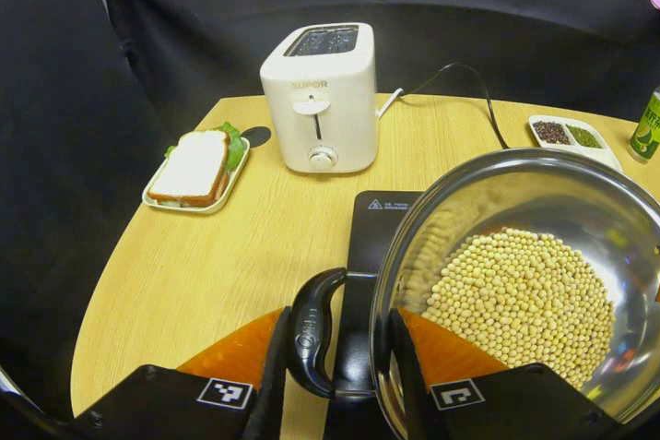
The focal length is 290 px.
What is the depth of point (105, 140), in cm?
47.2
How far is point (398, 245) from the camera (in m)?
0.147
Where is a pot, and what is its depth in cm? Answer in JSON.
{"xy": [539, 190], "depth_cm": 19.6}
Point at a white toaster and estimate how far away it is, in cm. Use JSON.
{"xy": [318, 75], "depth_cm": 26.3}
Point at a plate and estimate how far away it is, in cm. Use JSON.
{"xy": [211, 208], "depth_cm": 32.9}
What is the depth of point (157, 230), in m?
0.322
